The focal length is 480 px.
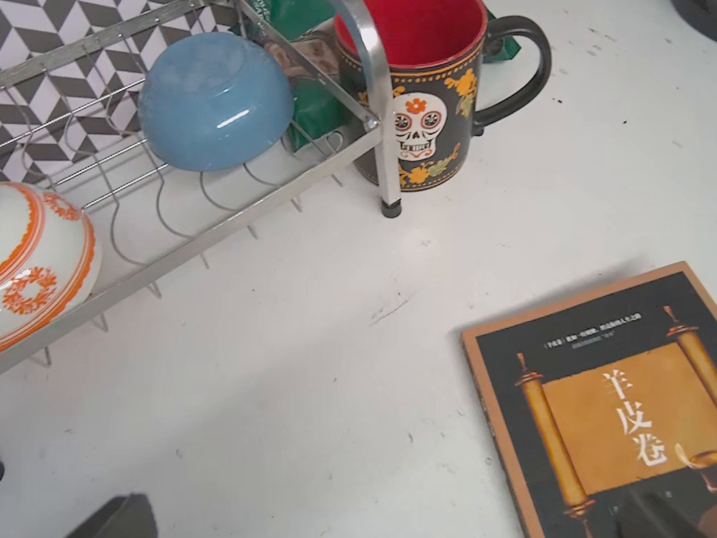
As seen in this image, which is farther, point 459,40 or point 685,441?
point 459,40

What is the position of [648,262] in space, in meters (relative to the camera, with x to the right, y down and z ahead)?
(0.206, -0.006, 0.353)

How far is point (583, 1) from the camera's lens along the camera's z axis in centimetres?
50.4

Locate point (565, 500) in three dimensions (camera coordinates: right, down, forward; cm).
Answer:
(11.1, 11.5, 27.6)

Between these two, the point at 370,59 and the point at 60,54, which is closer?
the point at 370,59

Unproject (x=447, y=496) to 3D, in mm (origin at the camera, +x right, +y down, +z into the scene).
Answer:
(50, 121, 290)

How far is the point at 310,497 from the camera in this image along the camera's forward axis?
29.4cm

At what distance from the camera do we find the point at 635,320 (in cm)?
31.6

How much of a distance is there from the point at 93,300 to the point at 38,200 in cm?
6.9

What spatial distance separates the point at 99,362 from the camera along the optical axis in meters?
0.34

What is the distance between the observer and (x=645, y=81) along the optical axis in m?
0.44

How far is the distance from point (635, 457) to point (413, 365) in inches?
5.12

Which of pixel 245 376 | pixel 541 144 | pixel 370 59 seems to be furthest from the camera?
pixel 541 144

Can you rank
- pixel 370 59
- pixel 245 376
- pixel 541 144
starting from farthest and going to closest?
pixel 541 144 > pixel 245 376 > pixel 370 59

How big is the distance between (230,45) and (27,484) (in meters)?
0.31

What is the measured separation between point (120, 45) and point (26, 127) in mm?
106

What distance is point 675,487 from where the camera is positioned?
27.6 cm

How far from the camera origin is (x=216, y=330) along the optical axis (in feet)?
1.13

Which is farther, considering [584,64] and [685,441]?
[584,64]

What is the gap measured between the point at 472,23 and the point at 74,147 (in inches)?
14.45

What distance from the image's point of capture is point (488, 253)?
36.3cm

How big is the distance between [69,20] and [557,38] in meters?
0.46

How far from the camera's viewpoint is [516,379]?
0.31m
